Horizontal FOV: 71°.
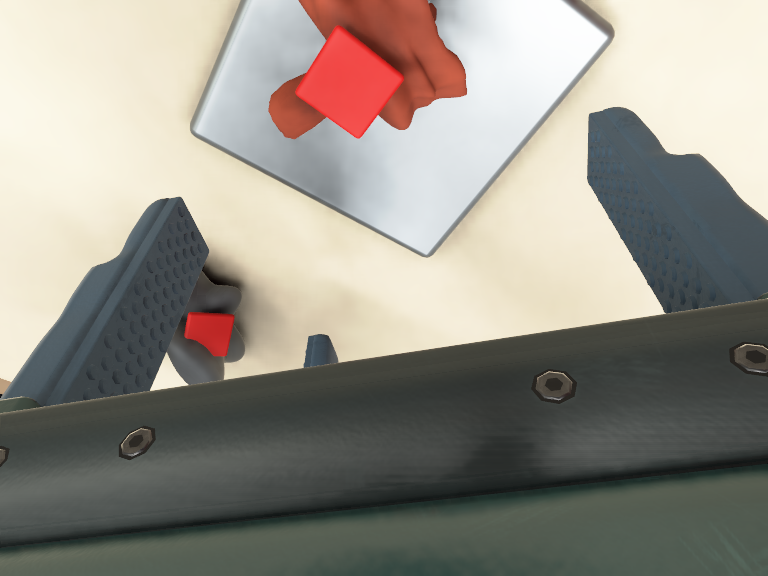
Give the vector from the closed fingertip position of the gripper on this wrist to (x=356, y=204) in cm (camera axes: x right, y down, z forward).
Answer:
(-1.2, -1.1, 10.4)

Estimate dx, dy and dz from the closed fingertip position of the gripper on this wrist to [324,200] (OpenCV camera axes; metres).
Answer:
(-0.027, -0.013, 0.103)

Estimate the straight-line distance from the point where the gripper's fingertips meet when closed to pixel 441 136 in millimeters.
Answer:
94

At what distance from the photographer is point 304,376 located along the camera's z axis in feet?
0.226

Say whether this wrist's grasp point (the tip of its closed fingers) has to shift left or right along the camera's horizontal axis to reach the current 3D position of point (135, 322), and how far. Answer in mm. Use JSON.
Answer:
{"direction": "left", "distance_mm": 55}

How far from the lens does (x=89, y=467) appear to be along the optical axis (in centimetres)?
6.5

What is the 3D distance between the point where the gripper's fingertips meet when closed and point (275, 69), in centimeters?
9.8

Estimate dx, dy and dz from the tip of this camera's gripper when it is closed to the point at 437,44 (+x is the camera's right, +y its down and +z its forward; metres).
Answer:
(0.019, -0.058, 0.039)

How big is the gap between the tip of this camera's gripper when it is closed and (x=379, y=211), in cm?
10.7

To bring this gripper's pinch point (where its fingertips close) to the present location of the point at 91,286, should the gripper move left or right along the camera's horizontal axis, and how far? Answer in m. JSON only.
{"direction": "left", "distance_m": 0.066}

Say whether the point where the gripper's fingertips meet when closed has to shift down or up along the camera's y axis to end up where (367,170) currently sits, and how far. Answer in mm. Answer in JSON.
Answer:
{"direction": "up", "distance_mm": 25}

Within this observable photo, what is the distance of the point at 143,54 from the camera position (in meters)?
0.222

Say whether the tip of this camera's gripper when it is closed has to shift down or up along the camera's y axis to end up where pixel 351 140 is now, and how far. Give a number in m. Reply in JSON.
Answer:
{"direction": "up", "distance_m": 0.036}

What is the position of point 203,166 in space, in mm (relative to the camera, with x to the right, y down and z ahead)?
(-85, -57, 253)

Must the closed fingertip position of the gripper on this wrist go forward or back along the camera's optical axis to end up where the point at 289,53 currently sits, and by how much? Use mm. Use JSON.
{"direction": "forward", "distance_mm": 61}

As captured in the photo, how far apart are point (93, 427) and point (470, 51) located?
0.193 m

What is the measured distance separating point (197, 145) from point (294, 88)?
0.279 ft

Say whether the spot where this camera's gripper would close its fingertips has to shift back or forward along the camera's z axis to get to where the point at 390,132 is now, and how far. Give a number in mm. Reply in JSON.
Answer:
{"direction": "forward", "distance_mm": 82}

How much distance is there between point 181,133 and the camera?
0.243m
